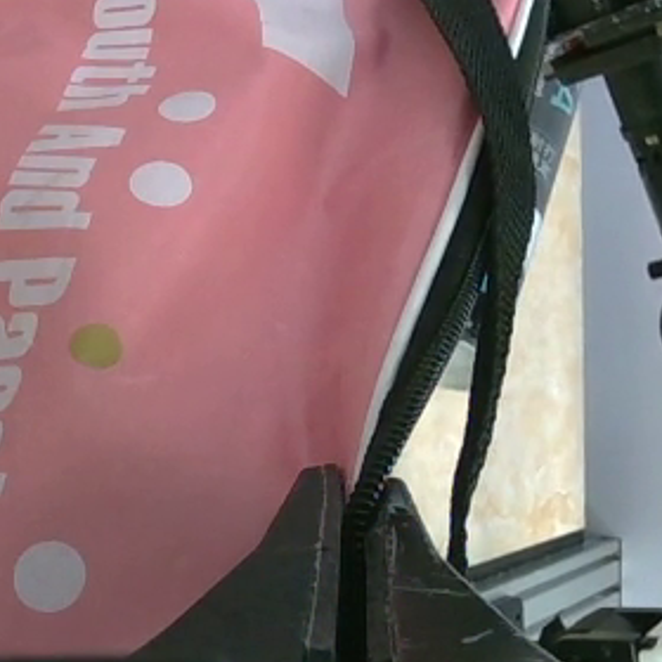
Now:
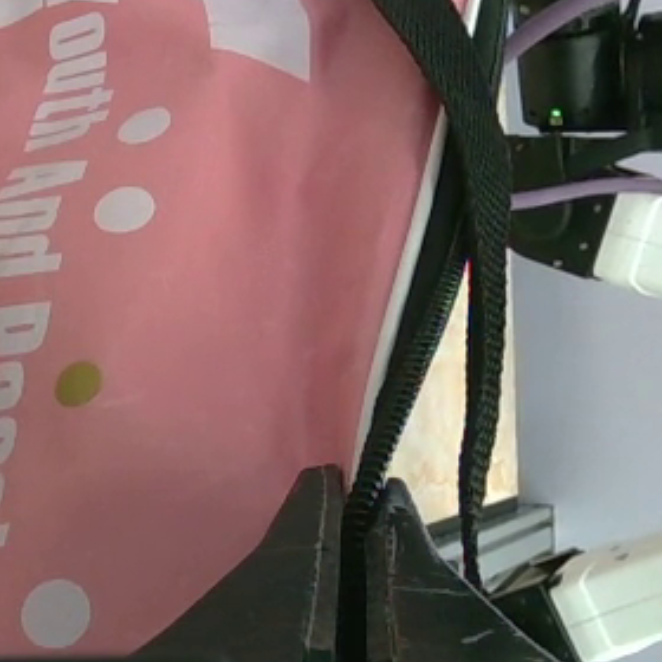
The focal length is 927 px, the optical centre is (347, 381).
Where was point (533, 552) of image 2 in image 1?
[599, 587]
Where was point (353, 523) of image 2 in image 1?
on the gripper
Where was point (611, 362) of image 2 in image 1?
out of view
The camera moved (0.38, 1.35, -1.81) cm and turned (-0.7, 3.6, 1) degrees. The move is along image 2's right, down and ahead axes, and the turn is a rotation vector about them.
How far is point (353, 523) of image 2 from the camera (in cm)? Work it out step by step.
In image 1: it moves with the camera, so can't triangulate
Depth by eye ≈ 12.2 cm
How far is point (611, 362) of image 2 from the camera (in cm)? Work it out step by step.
In image 1: out of view, so can't triangulate
Depth by eye ≈ 86.6 cm
